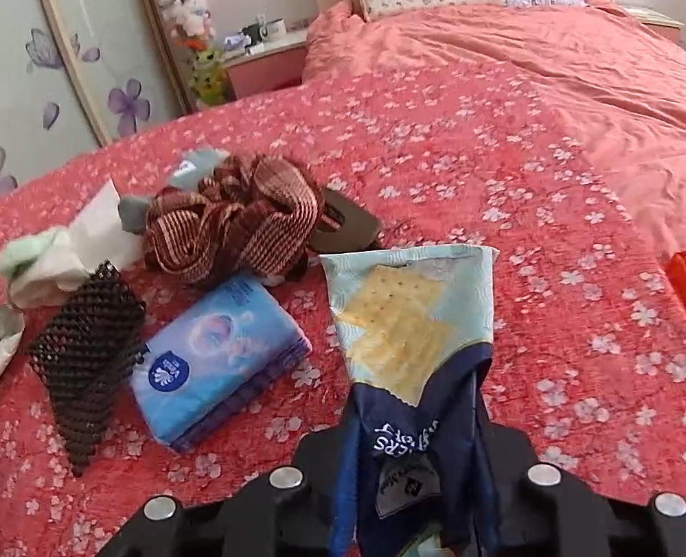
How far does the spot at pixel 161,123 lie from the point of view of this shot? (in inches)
76.8 in
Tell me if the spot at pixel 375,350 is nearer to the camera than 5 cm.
no
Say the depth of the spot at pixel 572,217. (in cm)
19.5 cm
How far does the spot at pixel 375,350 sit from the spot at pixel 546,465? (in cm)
5.5 cm
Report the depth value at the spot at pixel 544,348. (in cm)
14.9 cm
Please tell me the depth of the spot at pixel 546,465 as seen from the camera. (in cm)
6.9 cm
